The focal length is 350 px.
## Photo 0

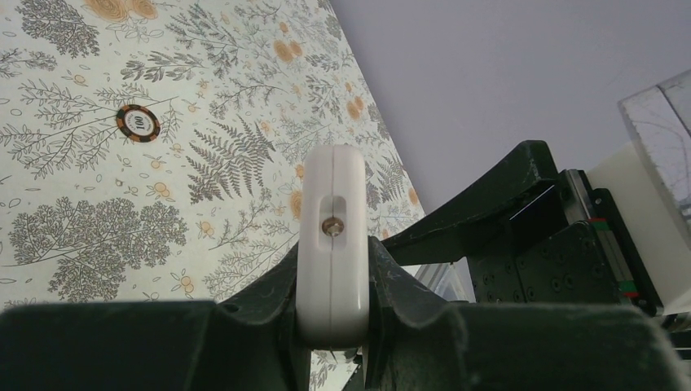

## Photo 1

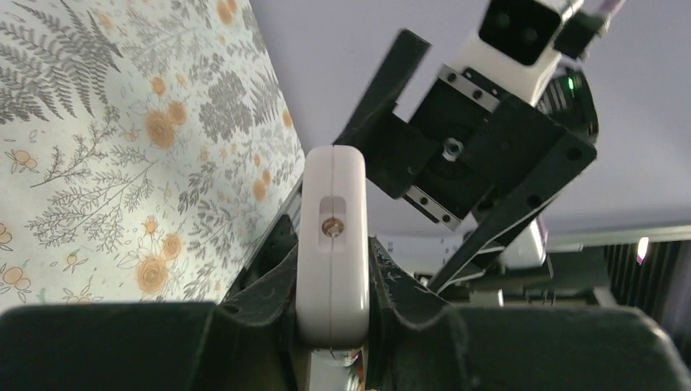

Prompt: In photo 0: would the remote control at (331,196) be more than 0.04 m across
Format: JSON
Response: {"value": false}

